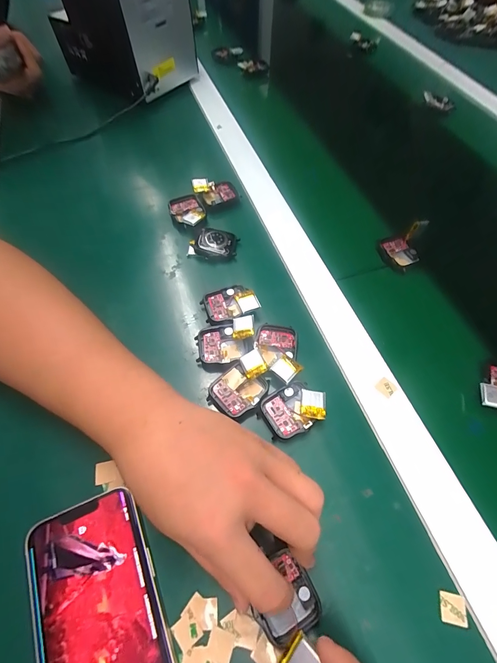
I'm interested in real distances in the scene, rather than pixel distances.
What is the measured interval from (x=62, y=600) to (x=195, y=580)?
0.080 m

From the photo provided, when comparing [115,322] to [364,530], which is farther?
[115,322]

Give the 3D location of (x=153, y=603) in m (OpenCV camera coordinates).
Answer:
(-0.058, 0.166, 0.194)

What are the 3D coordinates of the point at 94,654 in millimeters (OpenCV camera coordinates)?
(-89, 186, 183)

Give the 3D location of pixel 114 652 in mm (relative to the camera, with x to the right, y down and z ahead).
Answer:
(-77, 186, 183)

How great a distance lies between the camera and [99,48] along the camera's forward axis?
448 mm

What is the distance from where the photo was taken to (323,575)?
20.7 centimetres

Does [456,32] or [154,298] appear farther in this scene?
[456,32]

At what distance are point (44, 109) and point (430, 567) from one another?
2.430 ft

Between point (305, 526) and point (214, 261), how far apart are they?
10.07 inches

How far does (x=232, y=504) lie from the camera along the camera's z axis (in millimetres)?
162

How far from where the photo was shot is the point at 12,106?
516 millimetres

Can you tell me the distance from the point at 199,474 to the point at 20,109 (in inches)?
25.83

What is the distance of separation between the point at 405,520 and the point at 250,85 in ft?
2.239

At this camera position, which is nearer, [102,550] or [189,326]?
[102,550]

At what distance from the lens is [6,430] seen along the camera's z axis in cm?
26.0

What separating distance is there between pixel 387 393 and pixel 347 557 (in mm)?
125

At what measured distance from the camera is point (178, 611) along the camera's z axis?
0.198 meters

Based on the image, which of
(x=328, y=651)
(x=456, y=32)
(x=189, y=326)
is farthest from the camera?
(x=456, y=32)

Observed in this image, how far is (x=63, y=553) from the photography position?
0.205 metres

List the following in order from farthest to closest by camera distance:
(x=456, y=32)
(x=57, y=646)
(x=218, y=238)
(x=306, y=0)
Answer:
(x=306, y=0)
(x=456, y=32)
(x=218, y=238)
(x=57, y=646)

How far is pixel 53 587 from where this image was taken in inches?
7.74

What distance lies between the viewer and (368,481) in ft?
0.768
